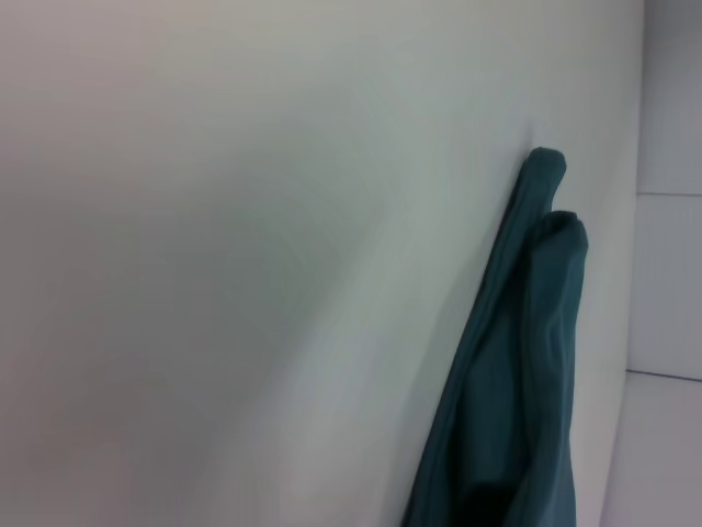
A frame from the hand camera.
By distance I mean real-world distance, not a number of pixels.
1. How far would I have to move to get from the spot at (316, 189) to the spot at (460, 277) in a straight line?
Roughly 11.8 centimetres in a straight line.
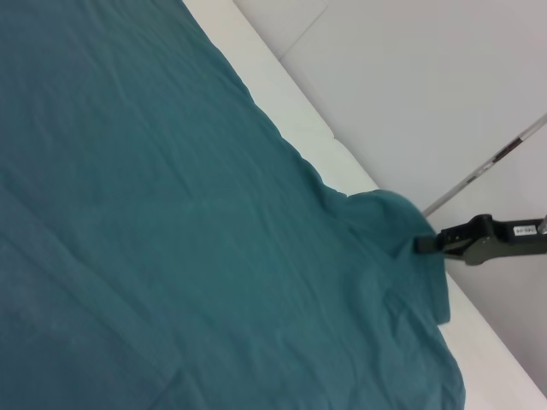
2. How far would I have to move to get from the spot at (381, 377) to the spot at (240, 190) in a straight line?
Roughly 19.0 centimetres in a straight line.
